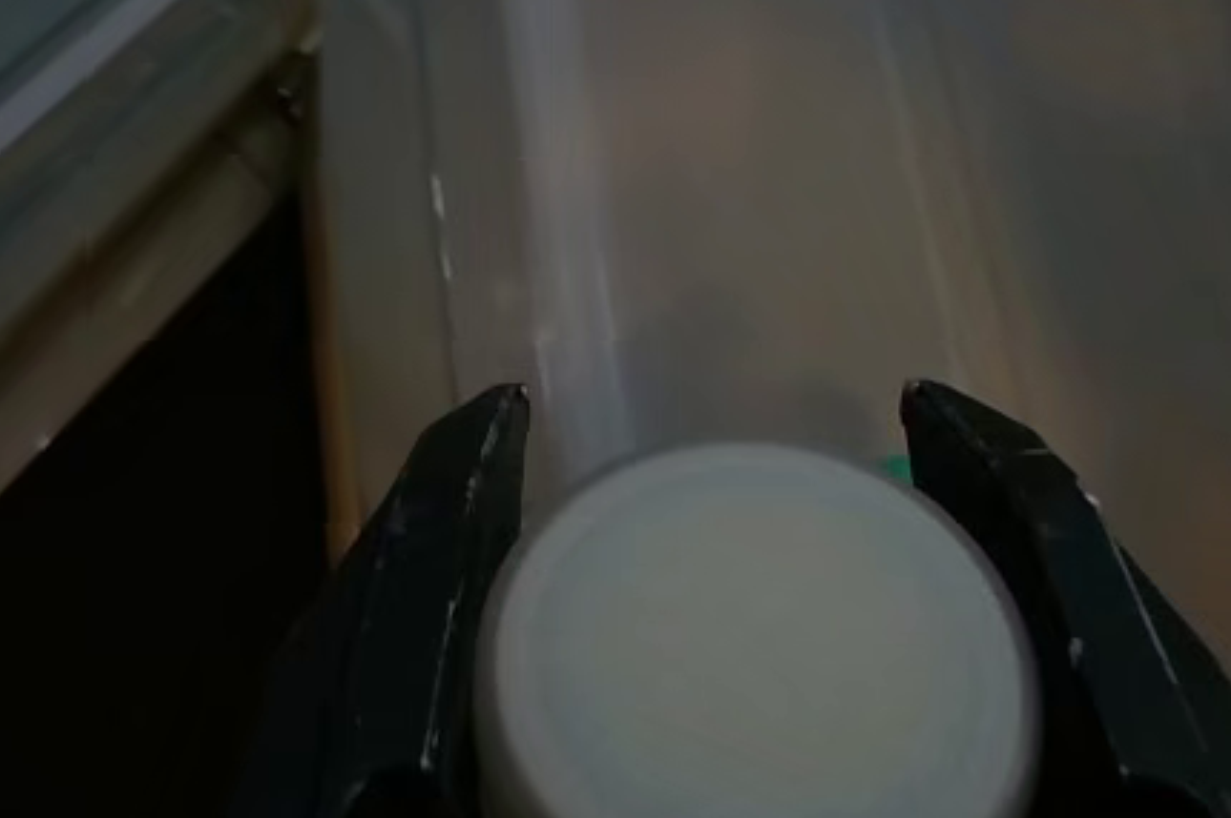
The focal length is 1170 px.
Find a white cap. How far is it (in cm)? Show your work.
Location: (760, 696)
Edge pixels: (479, 712), (1034, 712)
Apparent size = 1034 - 479 = 555 px
True size ~ 3.4 cm
Distance from the camera = focal length * true size / apparent size = 1170 * 3.4 / 555 = 7.2 cm
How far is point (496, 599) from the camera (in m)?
0.07
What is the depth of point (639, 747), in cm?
6.9
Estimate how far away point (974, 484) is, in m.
0.09
